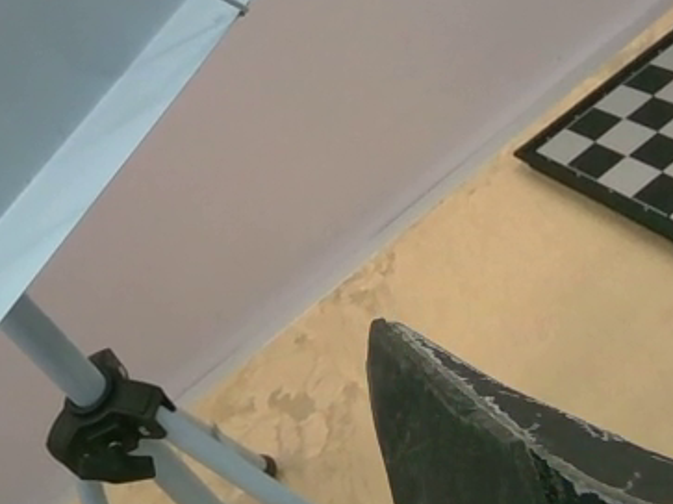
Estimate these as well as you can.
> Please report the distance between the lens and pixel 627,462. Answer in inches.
I'd estimate 3.5 in.
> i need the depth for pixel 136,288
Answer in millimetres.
709 mm, roughly.
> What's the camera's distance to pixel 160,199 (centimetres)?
Its depth is about 68.5 cm.
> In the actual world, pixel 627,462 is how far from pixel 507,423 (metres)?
0.014 m
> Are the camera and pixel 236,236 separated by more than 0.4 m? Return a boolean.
true
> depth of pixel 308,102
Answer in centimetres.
About 72.9 cm.
